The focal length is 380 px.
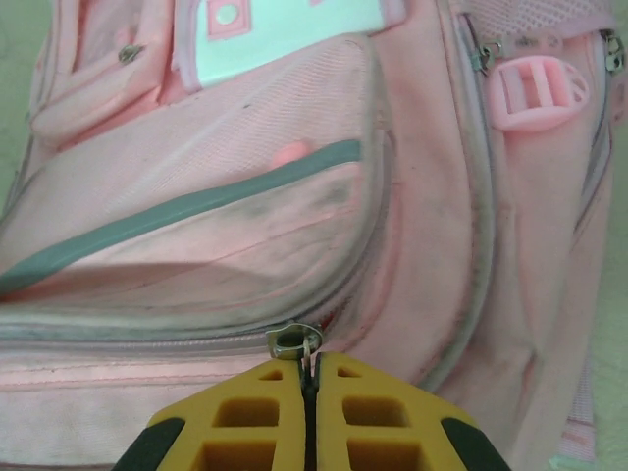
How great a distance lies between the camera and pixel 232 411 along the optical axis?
72 mm

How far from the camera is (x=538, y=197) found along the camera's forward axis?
15.1cm

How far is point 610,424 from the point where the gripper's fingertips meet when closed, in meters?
0.165

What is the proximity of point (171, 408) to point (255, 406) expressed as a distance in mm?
15

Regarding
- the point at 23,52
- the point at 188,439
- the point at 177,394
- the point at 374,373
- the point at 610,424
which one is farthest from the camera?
the point at 23,52

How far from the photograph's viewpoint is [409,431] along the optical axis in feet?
0.199

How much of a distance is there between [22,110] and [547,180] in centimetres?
51.9

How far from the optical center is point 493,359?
14.4cm

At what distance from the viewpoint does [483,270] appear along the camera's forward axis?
14.5 centimetres

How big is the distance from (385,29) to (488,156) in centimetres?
7.4

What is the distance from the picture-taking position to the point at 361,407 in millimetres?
73

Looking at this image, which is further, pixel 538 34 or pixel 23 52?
pixel 23 52

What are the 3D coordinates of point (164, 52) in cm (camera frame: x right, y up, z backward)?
(-8.8, 10.6, -22.1)

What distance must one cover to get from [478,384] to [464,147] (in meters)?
0.092

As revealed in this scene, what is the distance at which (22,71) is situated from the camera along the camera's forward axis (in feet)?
1.449

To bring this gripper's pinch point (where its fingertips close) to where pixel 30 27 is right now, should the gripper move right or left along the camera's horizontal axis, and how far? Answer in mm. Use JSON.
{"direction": "left", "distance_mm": 337}

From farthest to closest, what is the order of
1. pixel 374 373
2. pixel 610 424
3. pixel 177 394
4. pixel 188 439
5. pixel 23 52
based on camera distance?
pixel 23 52, pixel 610 424, pixel 177 394, pixel 374 373, pixel 188 439

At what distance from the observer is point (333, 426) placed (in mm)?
62

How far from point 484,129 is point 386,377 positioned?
11.8cm

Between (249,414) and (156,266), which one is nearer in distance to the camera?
(249,414)

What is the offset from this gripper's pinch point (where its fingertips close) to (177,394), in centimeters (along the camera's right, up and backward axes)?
(-5.0, -2.1, -4.1)

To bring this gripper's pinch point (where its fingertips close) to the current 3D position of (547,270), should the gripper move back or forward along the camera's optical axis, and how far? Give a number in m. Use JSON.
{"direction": "forward", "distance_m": 0.052}

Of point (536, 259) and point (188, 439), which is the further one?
point (536, 259)

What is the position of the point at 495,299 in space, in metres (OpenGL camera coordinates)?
(0.068, -0.025, -0.146)

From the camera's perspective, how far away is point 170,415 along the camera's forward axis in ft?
0.211

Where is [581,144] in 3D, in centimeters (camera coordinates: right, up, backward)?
(10.4, 3.5, -14.9)

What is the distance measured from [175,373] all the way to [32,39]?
1.639 ft
